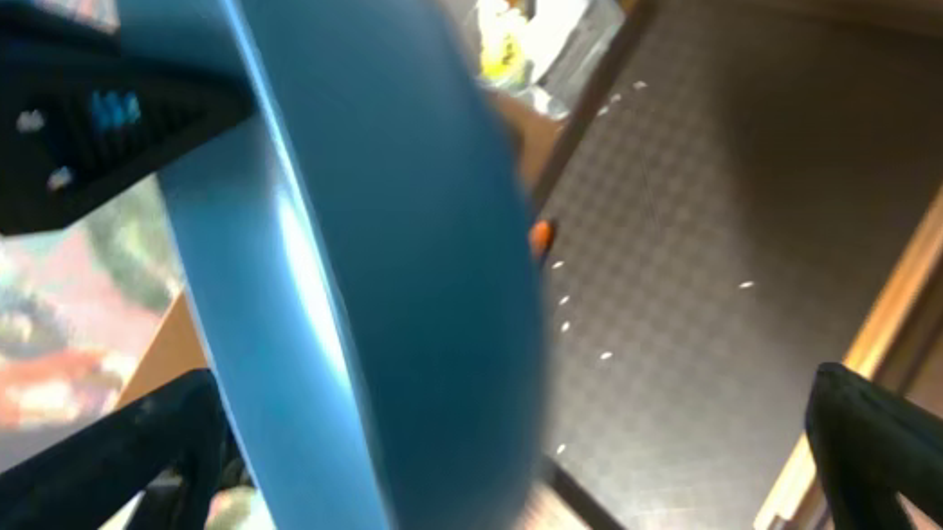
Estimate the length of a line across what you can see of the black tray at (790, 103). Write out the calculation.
Real span ≈ 29.9 cm
Edge pixels: (570, 123), (933, 334)
Span in the image = √((933 - 570)² + (334 - 123)²) = 420 px
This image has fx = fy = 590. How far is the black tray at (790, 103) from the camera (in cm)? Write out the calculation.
Distance from the camera = focal length × real span / span in the image = 590 × 29.9 / 420 = 42.0 cm
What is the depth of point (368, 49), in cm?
11.4
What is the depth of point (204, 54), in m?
0.206
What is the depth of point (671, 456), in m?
0.384
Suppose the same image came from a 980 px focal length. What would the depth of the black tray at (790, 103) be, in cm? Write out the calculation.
Distance from the camera = focal length × real span / span in the image = 980 × 29.9 / 420 = 69.8 cm
